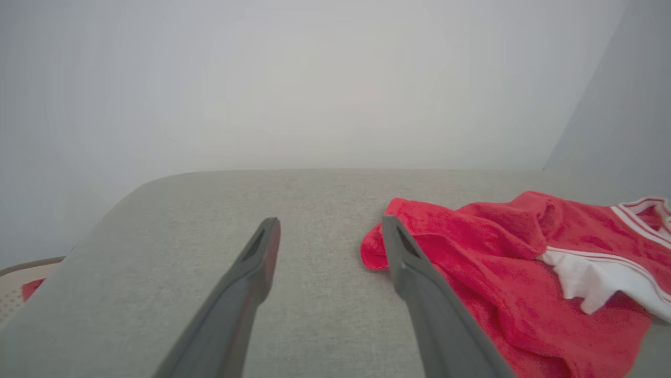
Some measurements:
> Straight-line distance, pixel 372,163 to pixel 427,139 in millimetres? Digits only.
147
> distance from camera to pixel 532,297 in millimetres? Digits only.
229
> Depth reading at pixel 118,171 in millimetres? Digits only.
619
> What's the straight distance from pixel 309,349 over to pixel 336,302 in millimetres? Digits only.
44
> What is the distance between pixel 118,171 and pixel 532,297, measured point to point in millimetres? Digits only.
820
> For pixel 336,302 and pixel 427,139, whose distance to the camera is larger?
pixel 427,139
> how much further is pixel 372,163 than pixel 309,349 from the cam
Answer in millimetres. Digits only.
462
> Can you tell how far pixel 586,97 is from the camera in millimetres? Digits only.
633
